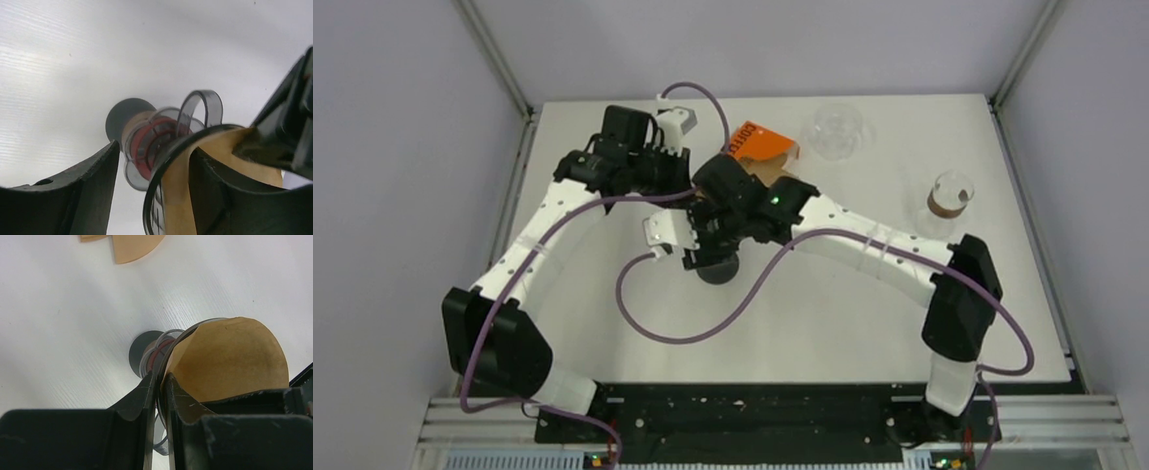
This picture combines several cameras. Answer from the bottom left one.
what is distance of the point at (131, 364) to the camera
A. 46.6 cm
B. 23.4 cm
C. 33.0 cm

C

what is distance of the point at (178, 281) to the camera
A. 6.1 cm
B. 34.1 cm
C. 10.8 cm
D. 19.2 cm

B

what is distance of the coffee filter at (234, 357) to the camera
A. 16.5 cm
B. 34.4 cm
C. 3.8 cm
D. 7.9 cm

A

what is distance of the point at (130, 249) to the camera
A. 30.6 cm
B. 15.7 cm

A

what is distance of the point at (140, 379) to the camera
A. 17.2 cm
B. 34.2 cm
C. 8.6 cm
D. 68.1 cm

B

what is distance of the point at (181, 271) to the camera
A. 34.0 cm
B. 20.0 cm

A

